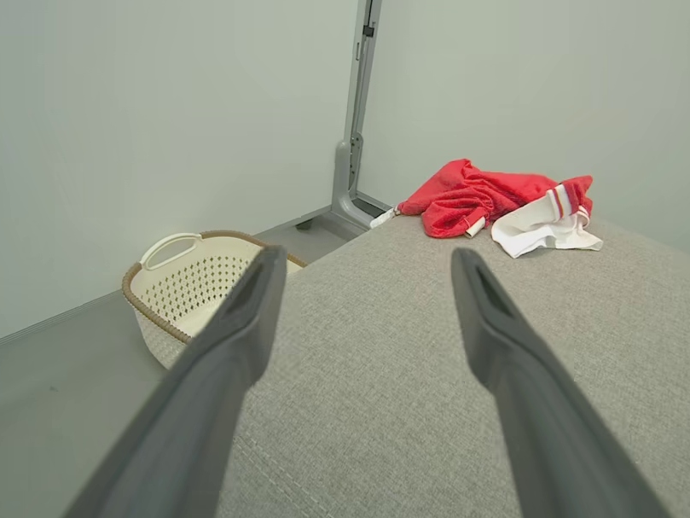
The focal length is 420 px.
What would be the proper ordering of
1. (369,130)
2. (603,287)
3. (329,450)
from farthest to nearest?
(369,130) > (603,287) > (329,450)

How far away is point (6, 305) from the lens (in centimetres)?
58.9

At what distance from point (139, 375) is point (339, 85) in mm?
680

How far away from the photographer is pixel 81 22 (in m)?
0.502

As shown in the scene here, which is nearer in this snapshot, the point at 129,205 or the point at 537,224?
the point at 537,224

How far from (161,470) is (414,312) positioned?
0.279m

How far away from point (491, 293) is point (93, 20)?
628mm

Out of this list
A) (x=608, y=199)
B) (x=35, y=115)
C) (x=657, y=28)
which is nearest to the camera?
(x=35, y=115)

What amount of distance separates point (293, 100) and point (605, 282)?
0.645 metres

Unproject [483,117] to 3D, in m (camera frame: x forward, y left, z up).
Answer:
(0.856, -0.292, 0.299)

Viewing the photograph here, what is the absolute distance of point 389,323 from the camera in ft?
1.040

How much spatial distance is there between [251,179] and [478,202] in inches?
20.19

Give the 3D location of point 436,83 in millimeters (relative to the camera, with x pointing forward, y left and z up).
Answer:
(896, -202, 388)

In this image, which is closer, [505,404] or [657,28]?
[505,404]

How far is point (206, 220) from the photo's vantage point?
0.784 m

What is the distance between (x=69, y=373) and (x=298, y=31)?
703 mm

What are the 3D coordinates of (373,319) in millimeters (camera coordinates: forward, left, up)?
(320, -23, -46)

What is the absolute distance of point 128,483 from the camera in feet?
0.190

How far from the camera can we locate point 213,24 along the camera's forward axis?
0.623m

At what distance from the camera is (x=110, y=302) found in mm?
806

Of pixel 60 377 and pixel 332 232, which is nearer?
pixel 60 377

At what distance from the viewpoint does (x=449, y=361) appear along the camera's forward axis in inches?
11.34

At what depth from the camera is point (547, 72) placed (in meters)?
0.746
